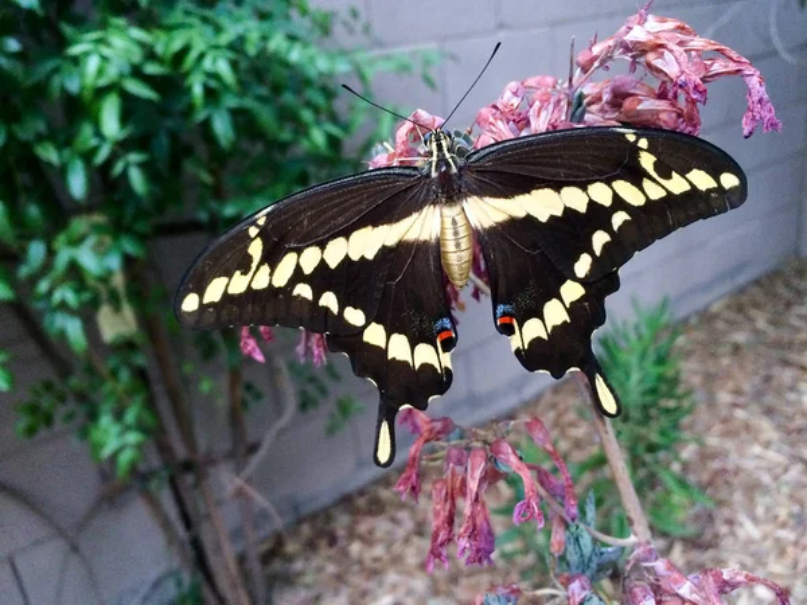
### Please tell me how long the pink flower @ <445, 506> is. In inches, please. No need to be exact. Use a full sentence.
Tip to tip, the pink flower @ <445, 506> measures about 1 in.

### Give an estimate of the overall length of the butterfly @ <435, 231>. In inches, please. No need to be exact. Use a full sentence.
In the real world, the longest dimension of the butterfly @ <435, 231> is about 5 in.

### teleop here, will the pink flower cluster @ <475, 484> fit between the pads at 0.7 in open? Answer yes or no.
no

